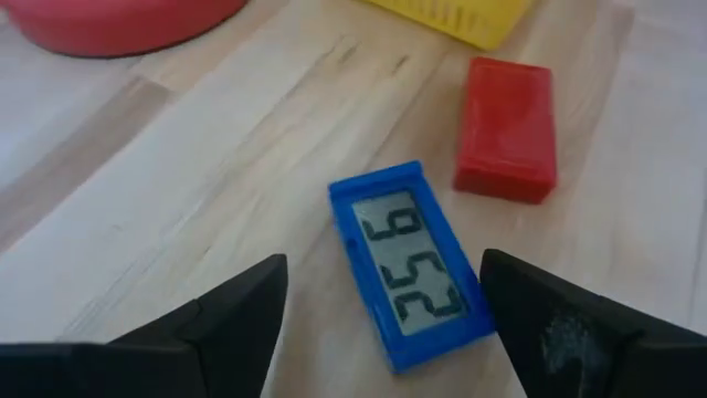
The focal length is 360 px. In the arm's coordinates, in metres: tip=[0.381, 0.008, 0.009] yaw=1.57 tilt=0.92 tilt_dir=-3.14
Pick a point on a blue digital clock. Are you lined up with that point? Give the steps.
Blue digital clock: pixel (411, 263)
Where the gripper would land if lowered vertically: (388, 266)
Gap right in the picture ≈ 0.007 m
Gap up in the picture ≈ 0.001 m
Picture right, in the arm's axes = (cos(yaw), sin(yaw)) = (cos(1.57), sin(1.57)) = (0.001, 1.000)
Picture up, in the arm's axes = (-sin(yaw), cos(yaw)) = (-1.000, 0.001)
Move = gap right × picture right + gap up × picture up = 0.007 × (0.001, 1.000) + 0.001 × (-1.000, 0.001) = (-0.001, 0.007) m
New position = tip + move = (0.381, 0.008) + (-0.001, 0.007) = (0.380, 0.015) m
Distance to move = √((-0.001)² + 0.007²) = 0.007 m
Lined up (within 0.02 m)? 0.007 < 0.02, so yes
